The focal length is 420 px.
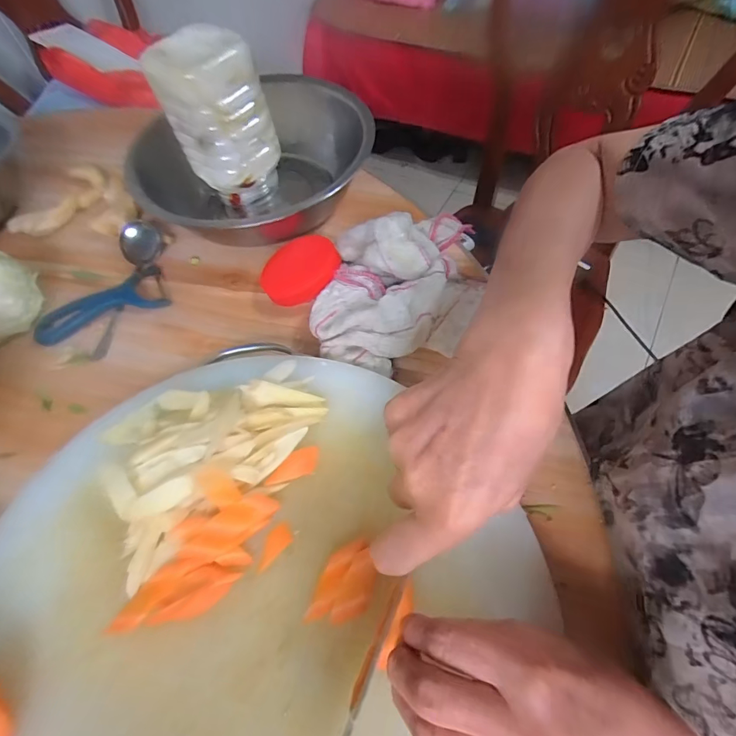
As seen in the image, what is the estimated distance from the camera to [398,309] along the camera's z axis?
0.39 metres

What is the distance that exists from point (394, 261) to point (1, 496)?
0.41 metres

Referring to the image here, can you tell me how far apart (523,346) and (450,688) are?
16.9 cm

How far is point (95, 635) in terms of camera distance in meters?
0.28

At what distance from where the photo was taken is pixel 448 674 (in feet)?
0.69

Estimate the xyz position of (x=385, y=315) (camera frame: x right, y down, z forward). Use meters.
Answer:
(0.016, -0.048, 0.381)

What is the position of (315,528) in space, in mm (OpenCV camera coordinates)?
(-39, 117, 307)

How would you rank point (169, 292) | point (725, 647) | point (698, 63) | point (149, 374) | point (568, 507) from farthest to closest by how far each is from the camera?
point (698, 63) > point (169, 292) > point (149, 374) > point (568, 507) > point (725, 647)

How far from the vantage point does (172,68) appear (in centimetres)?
40.4

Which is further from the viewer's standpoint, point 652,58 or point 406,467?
point 652,58

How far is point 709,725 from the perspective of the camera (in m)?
0.20

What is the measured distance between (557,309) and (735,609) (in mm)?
161

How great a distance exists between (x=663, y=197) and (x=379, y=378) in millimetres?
229

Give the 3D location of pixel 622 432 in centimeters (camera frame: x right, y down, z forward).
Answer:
(22.3, 5.6, 36.8)

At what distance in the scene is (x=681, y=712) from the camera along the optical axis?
0.22 m

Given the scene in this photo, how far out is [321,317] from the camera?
15.79 inches

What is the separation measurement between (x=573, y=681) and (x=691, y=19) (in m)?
1.73

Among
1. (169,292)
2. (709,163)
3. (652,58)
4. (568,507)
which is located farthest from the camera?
(652,58)

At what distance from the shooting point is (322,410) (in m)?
0.35

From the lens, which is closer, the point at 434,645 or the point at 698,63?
the point at 434,645

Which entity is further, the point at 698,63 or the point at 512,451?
the point at 698,63

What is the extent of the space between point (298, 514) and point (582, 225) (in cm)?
28.0

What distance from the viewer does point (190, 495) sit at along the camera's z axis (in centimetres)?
29.5
